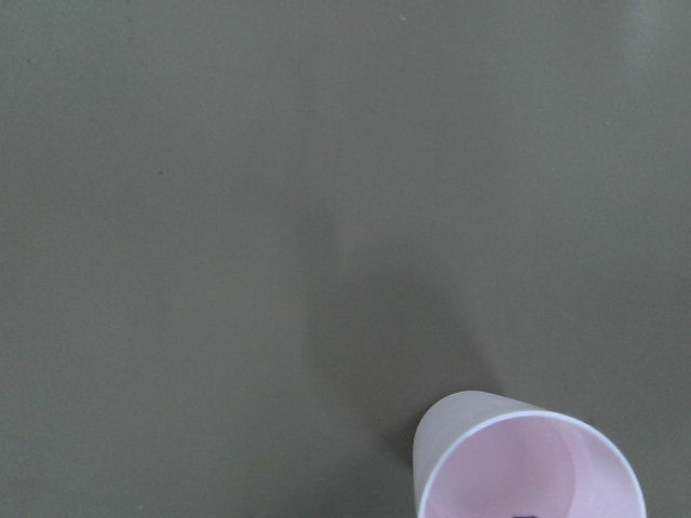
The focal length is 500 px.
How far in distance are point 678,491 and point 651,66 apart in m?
0.22

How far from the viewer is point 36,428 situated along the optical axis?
245 millimetres

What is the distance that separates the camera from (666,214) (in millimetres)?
255

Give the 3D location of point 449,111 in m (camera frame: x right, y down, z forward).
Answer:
(0.053, -0.077, 0.256)

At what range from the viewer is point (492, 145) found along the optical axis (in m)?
0.26

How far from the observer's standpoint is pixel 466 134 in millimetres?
256

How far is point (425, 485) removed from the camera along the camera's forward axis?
0.541ft

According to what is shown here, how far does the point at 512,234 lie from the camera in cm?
25.3

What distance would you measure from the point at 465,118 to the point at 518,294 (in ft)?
0.30

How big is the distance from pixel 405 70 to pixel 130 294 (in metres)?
0.18

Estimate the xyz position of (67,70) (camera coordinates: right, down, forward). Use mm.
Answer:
(-142, -97, 255)

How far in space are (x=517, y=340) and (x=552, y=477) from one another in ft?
0.21

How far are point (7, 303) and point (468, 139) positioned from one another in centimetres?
24.5

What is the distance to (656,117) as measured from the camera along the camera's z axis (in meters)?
0.26

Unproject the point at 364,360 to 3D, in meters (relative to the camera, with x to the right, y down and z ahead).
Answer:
(0.009, 0.049, 0.249)

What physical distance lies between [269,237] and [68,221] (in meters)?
0.10

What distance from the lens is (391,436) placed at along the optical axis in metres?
0.25

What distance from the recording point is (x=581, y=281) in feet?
0.83
